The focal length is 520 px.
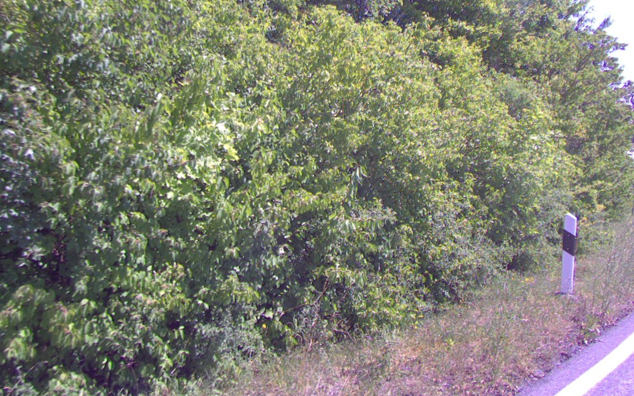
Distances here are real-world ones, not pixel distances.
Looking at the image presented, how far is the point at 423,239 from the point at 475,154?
272 cm

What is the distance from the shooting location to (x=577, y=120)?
480 inches

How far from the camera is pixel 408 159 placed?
19.5 feet

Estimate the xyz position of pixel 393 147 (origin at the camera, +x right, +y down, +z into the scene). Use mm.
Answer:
(846, -559, 5968)

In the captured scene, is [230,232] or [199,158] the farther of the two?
[230,232]

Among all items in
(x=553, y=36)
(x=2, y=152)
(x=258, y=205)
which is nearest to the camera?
(x=2, y=152)

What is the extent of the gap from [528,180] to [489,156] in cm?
83

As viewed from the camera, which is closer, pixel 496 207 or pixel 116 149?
pixel 116 149

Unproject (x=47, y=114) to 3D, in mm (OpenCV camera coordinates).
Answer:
(-1574, -468, 2854)

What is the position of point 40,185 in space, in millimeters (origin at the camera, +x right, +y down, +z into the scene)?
(-1661, -72, 2957)

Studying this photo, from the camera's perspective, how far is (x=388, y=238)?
5577 mm

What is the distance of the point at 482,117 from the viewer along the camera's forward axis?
298 inches

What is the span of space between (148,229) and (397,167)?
10.8ft

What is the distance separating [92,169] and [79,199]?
0.33 meters

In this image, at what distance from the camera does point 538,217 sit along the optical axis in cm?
905

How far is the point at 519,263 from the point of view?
8972 mm

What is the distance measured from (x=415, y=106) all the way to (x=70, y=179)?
449 centimetres

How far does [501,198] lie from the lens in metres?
8.42

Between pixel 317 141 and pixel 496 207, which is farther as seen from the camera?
pixel 496 207

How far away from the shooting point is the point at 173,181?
3687 millimetres

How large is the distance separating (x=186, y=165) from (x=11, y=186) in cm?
127

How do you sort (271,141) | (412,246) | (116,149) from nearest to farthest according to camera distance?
1. (116,149)
2. (271,141)
3. (412,246)

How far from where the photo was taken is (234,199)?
4.02m
